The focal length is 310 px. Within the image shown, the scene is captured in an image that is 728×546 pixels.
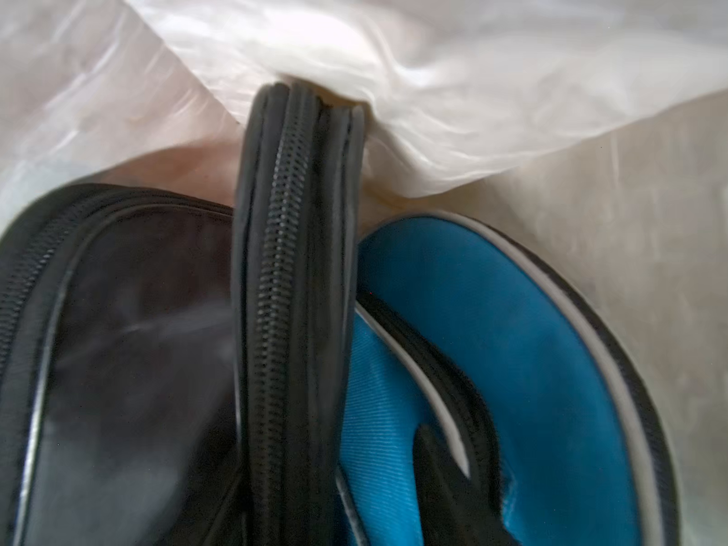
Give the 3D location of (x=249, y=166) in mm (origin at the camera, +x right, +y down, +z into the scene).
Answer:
(-25, -21, 64)

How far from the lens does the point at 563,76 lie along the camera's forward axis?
0.208 ft

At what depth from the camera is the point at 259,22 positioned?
65mm

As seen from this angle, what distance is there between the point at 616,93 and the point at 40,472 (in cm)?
15.7

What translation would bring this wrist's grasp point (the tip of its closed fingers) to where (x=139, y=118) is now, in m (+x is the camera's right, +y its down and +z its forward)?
(-0.070, -0.099, 0.003)

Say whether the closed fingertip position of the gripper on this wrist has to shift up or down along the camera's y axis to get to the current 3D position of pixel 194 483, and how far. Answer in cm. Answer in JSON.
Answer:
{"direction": "down", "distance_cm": 1.8}

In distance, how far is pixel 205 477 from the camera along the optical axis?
105 millimetres

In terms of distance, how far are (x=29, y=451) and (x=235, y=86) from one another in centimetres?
10.6

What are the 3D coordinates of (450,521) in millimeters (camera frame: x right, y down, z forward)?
(19, 51, 71)

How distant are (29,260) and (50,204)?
16 millimetres

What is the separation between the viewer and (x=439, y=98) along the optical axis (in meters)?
0.071

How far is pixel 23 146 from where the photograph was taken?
0.263ft

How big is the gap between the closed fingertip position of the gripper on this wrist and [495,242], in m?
0.074

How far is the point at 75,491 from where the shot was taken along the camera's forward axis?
0.078 meters

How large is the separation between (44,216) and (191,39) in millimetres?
64

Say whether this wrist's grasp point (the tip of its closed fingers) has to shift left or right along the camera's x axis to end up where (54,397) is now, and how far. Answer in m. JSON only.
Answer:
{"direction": "left", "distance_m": 0.080}

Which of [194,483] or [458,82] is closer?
[458,82]

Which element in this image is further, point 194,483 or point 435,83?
point 194,483

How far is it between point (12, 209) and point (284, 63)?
9.5 cm

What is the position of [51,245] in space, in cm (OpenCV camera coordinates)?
(-9.1, -0.8, 8.1)

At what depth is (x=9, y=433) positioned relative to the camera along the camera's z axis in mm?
71

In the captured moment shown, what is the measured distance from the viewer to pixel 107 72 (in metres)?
0.081

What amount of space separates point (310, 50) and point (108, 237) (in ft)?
0.268

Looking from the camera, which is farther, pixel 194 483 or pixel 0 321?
pixel 194 483

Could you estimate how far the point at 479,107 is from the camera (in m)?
0.072
